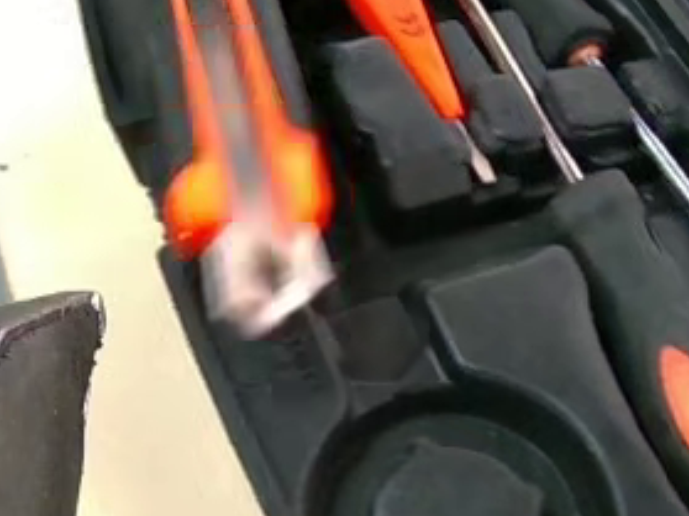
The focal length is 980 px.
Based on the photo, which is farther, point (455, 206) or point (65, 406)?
point (455, 206)

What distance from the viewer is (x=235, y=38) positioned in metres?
0.215

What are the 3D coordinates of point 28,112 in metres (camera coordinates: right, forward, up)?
(-0.081, 0.256, 0.038)

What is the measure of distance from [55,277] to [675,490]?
5.57 inches

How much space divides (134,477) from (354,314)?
0.186ft

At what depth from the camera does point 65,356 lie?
0.301 feet

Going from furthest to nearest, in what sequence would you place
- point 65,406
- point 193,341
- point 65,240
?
point 65,240 > point 193,341 > point 65,406

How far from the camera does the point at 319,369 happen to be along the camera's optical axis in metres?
0.193

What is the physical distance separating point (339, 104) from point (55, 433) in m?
0.158

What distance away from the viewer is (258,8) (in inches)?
8.77

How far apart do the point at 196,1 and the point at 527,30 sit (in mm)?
88

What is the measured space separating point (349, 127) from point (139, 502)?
0.318 ft

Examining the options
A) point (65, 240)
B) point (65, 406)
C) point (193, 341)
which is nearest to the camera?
point (65, 406)

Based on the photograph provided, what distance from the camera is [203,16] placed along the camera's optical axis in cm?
21.8

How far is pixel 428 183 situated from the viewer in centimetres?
22.4

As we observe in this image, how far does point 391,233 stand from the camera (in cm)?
22.7

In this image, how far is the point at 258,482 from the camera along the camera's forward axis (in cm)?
17.6

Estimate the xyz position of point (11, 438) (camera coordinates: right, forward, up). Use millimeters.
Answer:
(-25, 74, -14)

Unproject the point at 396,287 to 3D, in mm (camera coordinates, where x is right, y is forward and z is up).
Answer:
(12, 220, -7)

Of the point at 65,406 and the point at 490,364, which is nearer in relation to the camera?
the point at 65,406

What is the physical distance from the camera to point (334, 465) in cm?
18.5

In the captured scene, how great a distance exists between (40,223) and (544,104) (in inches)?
4.88
